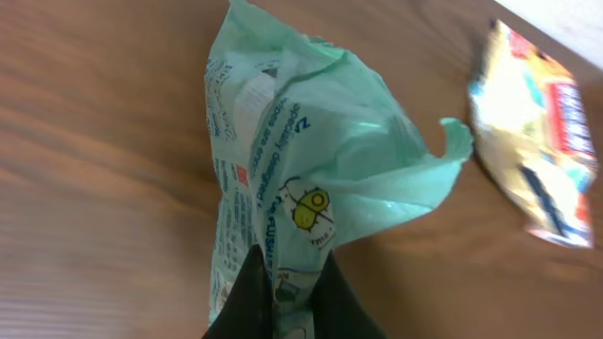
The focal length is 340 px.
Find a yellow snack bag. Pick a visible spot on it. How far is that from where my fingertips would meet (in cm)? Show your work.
Where the fingertips would meet: pixel (279, 273), depth ≈ 9.5 cm
Yellow snack bag: pixel (537, 139), depth ≈ 34.2 cm
Forward = object depth - fingertip depth = 34.2 - 9.5 = 24.7 cm
Right of the fingertips ≈ 25.9 cm
Down from the fingertips ≈ -4.3 cm
Straight-line distance = sqrt(forward^2 + right^2 + down^2) = sqrt(24.7^2 + 25.9^2 + (-4.3)^2) = 36.0 cm
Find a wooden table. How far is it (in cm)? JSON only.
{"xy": [61, 107], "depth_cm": 20.1}
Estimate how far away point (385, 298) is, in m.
0.273
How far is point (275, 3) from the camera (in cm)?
29.4
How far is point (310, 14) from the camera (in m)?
0.309
